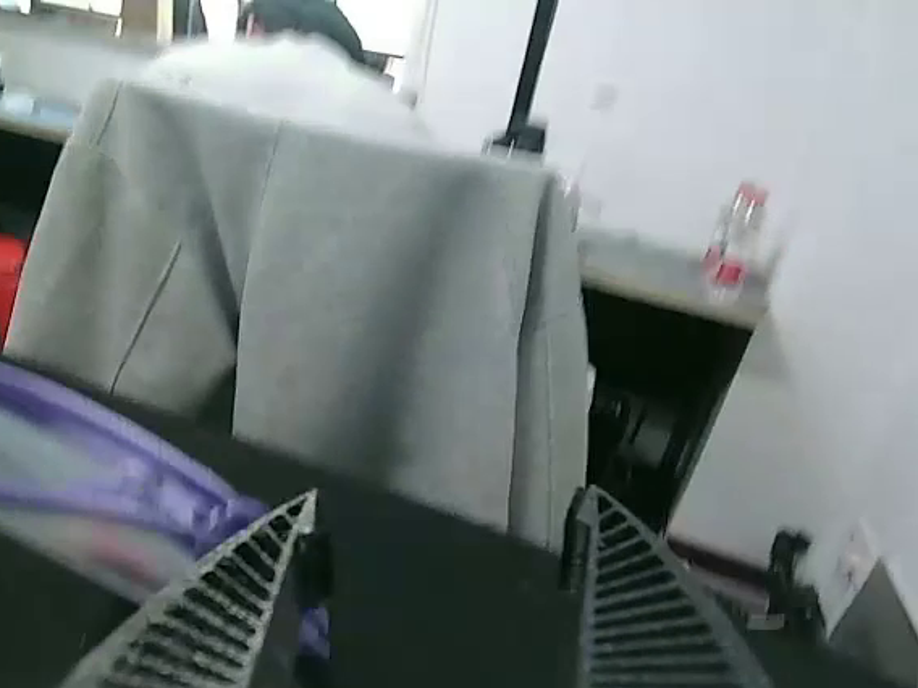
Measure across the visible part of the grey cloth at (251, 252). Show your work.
True size ~ 46.6 cm
Endpoints: (54, 182), (586, 373)
Size in the image = sqrt((586 - 54)**2 + (373 - 182)**2) = 565 px
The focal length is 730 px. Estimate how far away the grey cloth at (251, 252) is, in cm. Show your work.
Depth = focal length * true size / size in the image = 730 * 46.6 / 565 = 60.2 cm
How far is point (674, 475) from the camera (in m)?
1.535
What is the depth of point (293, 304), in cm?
59.9
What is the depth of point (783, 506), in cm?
155.2
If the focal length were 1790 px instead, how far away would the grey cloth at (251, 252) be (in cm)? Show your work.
Depth = focal length * true size / size in the image = 1790 * 46.6 / 565 = 147.6 cm
